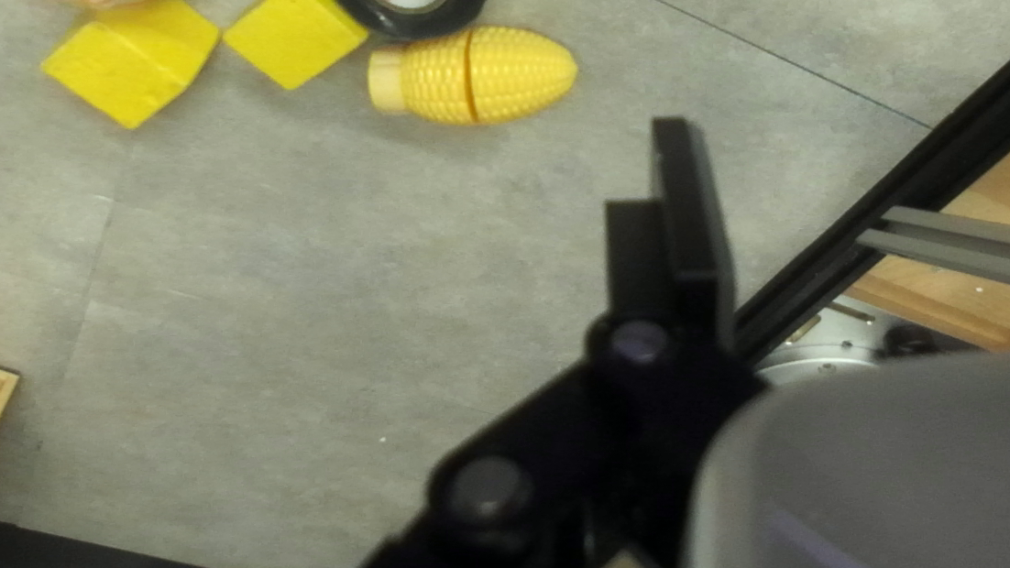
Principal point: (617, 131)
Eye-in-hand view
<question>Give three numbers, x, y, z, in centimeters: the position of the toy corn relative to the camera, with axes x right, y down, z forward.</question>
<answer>(-5.2, -2.2, 36.2)</answer>
